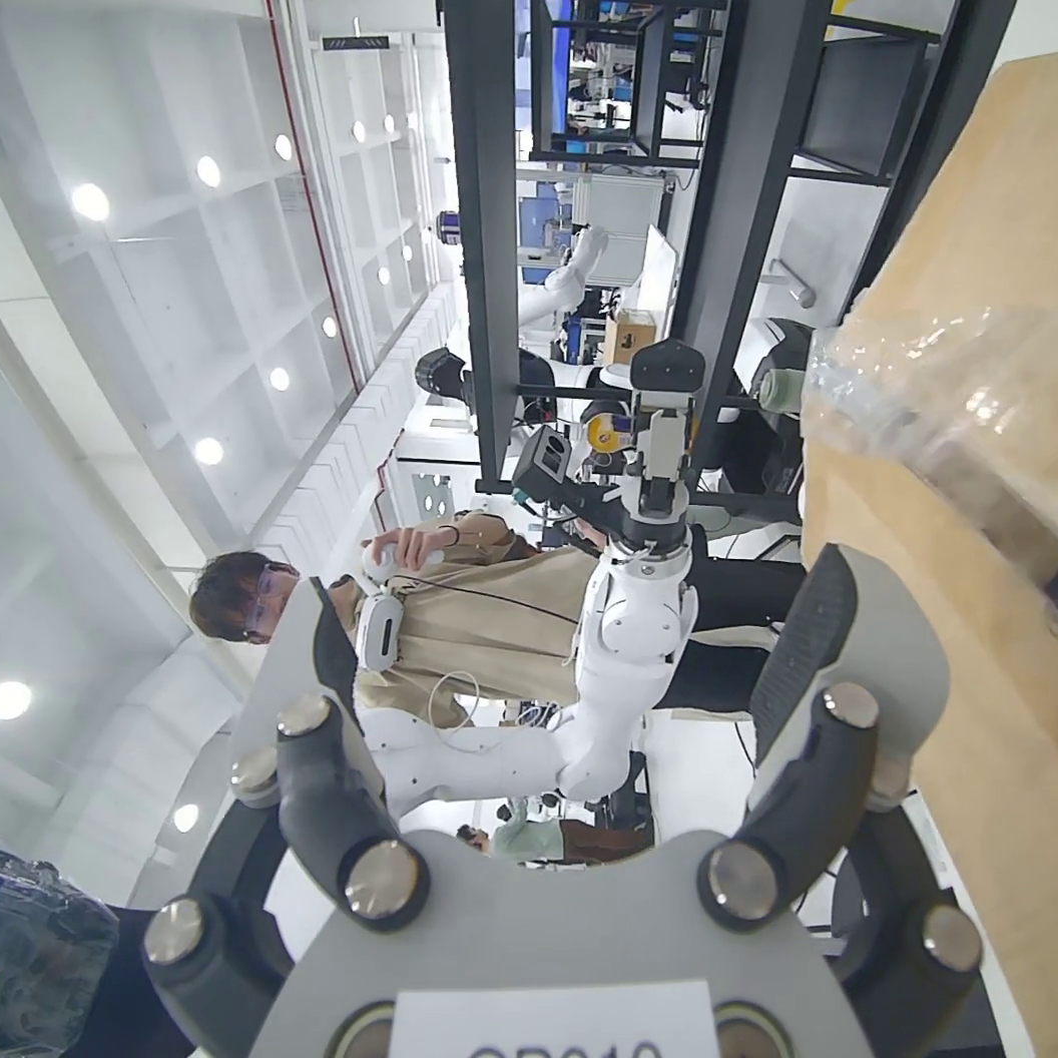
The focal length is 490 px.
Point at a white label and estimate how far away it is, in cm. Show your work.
Pixel: (665, 1019)
Edges: (394, 1019), (713, 1019)
Span in pixels = 713 - 394 = 319 px
Actual span ≈ 3.8 cm
Depth = focal length * actual span / span in pixels = 490 * 3.8 / 319 = 5.8 cm
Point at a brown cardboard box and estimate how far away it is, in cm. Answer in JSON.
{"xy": [629, 332], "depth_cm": 149.4}
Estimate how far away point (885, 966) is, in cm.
6.8
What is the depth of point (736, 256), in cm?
58.6
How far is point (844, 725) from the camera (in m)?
0.073
